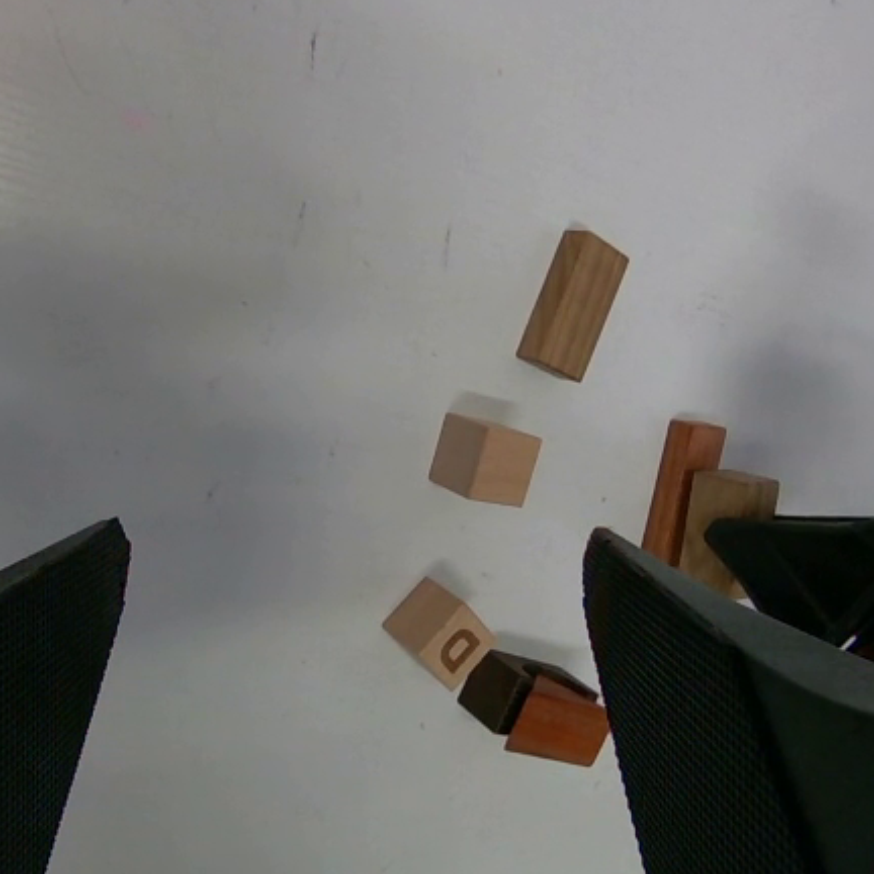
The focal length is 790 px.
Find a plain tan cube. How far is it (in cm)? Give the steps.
Location: (486, 462)
Endpoints: (438, 448), (531, 475)
Span in the image = √((531 - 438)² + (475 - 448)²) = 97 px
Physical span ≈ 4.0 cm
Depth = focal length · physical span / span in the image = 790 · 4.0 / 97 = 32.6 cm
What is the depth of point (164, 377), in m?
0.270
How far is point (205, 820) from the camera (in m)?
0.323
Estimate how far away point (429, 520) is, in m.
0.345
